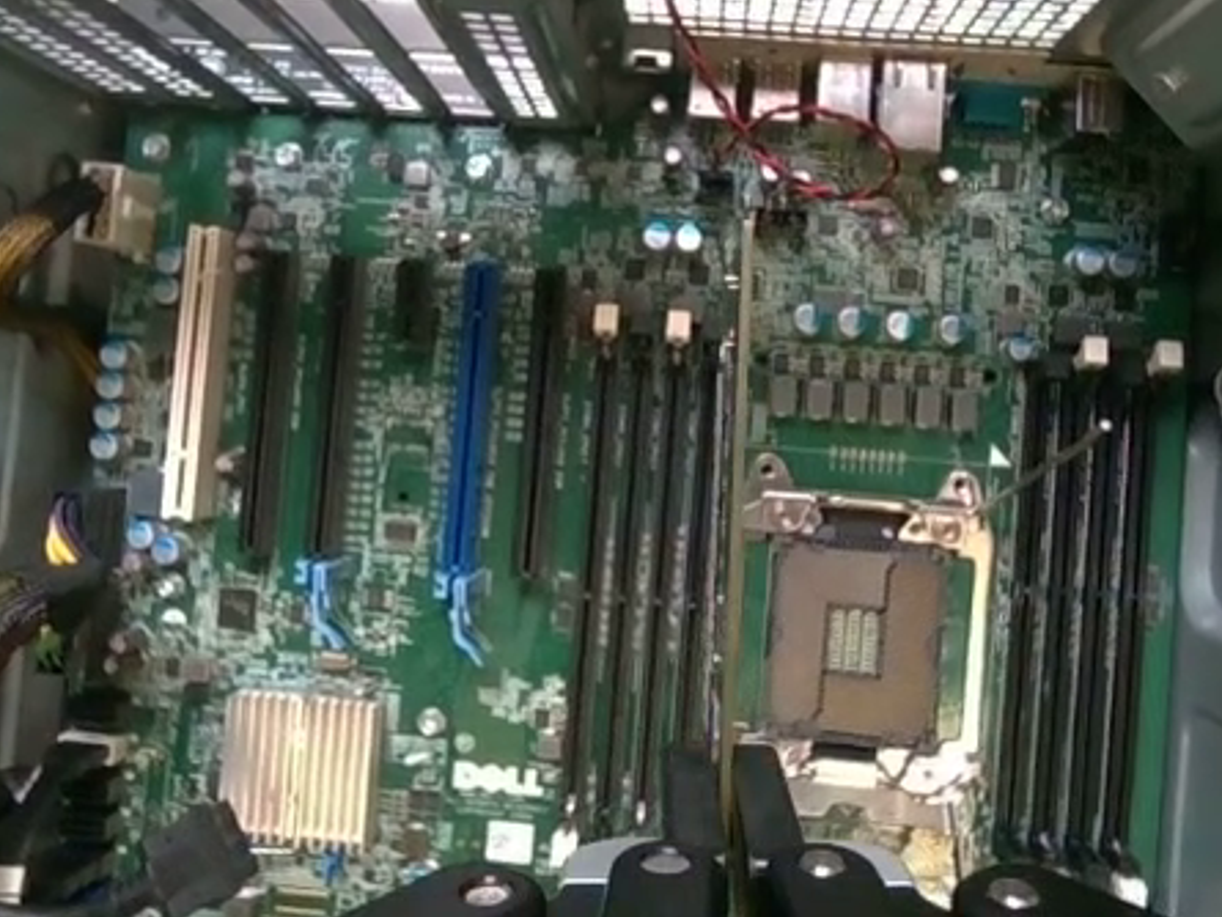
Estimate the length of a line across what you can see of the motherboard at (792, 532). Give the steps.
Physical span: about 30.5 cm
Edges: (125, 561), (1176, 516)
Span in pixels = sqrt((1176 - 125)^2 + (561 - 516)^2) = 1052 px
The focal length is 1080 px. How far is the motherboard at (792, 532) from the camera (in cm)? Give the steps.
Distance from the camera = focal length * physical span / span in pixels = 1080 * 30.5 / 1052 = 31.3 cm
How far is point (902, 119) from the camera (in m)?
0.29
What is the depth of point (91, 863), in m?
0.31
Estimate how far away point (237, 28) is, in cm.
25.8
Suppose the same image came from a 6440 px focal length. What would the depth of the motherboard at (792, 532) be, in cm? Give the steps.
Distance from the camera = focal length * physical span / span in pixels = 6440 * 30.5 / 1052 = 186.7 cm
